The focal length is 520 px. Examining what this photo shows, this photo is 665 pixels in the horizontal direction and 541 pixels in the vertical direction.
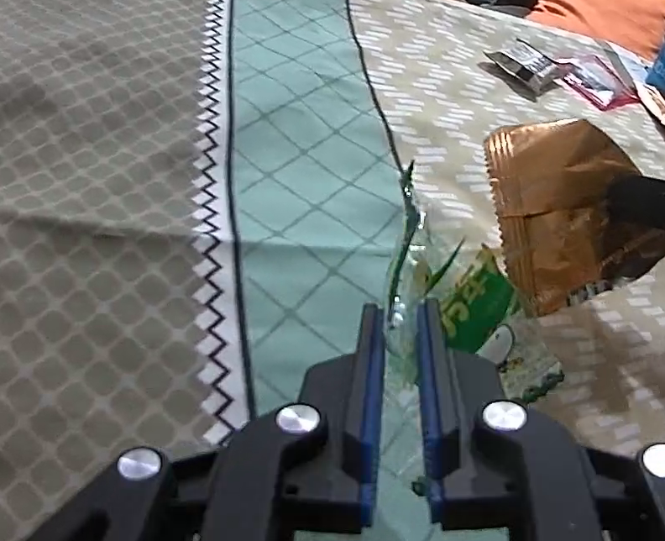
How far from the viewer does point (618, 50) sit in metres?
0.44

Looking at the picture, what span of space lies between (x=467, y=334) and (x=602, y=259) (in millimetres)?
99

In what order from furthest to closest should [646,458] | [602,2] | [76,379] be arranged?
[602,2] → [76,379] → [646,458]

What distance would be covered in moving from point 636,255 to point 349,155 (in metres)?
0.14

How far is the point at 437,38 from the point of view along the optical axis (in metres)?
0.33

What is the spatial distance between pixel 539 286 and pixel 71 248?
17.3 cm

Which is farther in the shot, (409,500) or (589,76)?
(589,76)

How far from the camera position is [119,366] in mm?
144

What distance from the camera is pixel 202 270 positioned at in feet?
0.58

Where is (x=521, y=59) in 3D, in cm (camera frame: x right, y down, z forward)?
(13.8, -15.4, 34.0)

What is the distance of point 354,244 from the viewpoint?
0.676 feet

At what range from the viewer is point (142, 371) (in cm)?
14.6

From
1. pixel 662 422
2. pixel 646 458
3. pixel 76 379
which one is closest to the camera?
pixel 646 458

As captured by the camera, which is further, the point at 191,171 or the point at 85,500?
the point at 191,171

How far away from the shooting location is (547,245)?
0.19 m

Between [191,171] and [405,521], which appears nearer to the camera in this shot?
[405,521]

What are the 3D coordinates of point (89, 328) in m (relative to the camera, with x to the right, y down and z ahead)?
(-0.075, 0.020, 0.147)

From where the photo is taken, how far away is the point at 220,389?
0.15 meters

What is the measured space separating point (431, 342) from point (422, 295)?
0.02 metres

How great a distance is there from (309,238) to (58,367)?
0.11m

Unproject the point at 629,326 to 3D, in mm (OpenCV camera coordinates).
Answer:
(136, 30, 212)

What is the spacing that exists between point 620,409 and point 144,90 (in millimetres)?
248

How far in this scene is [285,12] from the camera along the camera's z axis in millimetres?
301
